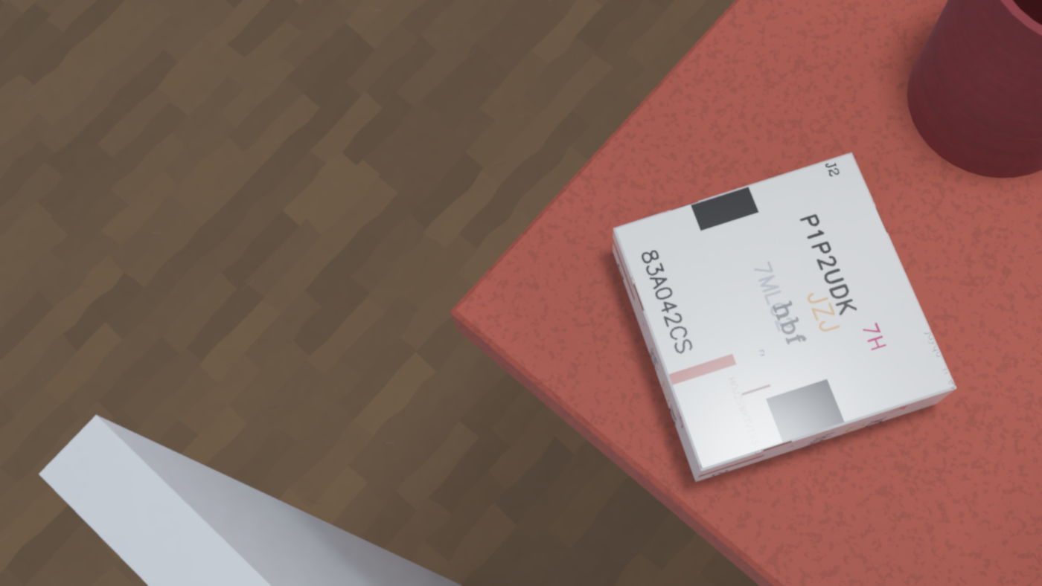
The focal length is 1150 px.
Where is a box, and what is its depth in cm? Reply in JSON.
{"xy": [778, 317], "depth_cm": 40.0}
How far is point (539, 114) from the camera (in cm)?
119.0
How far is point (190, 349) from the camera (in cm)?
114.0
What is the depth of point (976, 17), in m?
0.371
